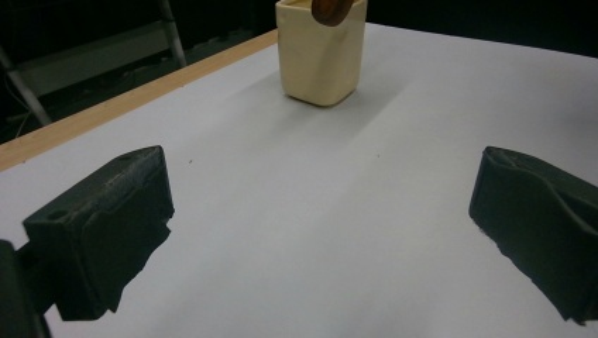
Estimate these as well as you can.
Query: camera to the spot at pixel (420, 183) distance pls
1) 0.076 m
2) 0.516 m
3) 0.143 m
4) 0.272 m
Result: 4
Query: Could you figure out which of the spot at pixel (460, 145) and the spot at pixel (494, 99) is farther away?
1) the spot at pixel (460, 145)
2) the spot at pixel (494, 99)
Result: 2
Query: Looking at this photo, what's the depth of the spot at pixel (377, 89)?
1) 0.407 m
2) 0.245 m
3) 0.147 m
Result: 1
Query: Range to the spot at pixel (468, 102)?
1) 0.243 m
2) 0.378 m
Result: 2
Query: Tell me the distance from the viewpoint to the spot at pixel (89, 59).
1) 2.877 m
2) 1.465 m
Result: 2
Query: Camera-to-spot at pixel (347, 19) range?
1) 0.202 m
2) 0.483 m
3) 0.312 m
4) 0.131 m
Result: 3
